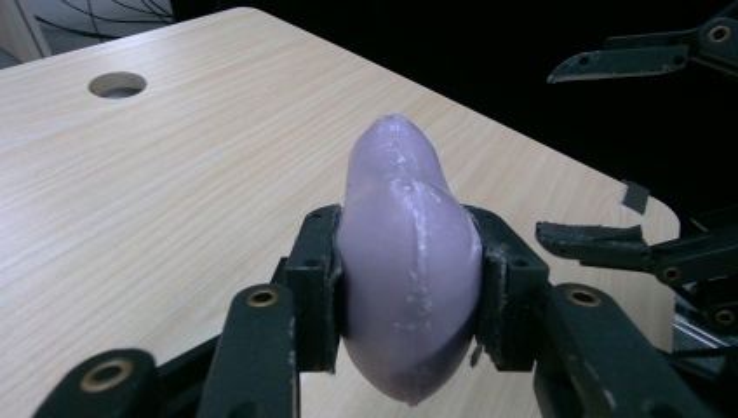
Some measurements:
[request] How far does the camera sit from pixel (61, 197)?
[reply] 0.271 m, roughly.
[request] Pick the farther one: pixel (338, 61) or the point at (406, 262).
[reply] I'd go with pixel (338, 61).
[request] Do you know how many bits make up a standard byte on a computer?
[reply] Eight bits
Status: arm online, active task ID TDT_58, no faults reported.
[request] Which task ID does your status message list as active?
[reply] The active task ID is TDT_58.
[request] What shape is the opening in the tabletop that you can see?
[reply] Round
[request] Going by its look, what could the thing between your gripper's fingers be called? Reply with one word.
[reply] Eggplant
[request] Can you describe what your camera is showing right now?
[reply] A black two-fingered gripper is gripping a smooth purple object above a light wood-grain table, with parts of another gripper visible on the right.
